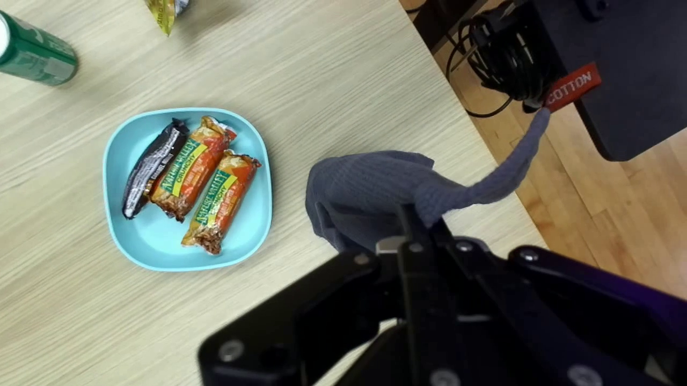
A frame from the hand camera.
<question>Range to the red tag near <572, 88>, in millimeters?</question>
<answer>Approximately 414 millimeters</answer>
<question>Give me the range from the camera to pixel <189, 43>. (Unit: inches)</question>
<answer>Approximately 18.6 inches</answer>
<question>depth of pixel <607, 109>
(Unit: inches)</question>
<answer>Approximately 16.7 inches</answer>
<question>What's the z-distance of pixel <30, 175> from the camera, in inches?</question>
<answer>Approximately 18.3 inches</answer>
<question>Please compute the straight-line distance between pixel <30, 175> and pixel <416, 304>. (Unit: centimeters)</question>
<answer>Approximately 54.4 centimeters</answer>
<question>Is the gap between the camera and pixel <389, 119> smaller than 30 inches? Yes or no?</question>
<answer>Yes</answer>
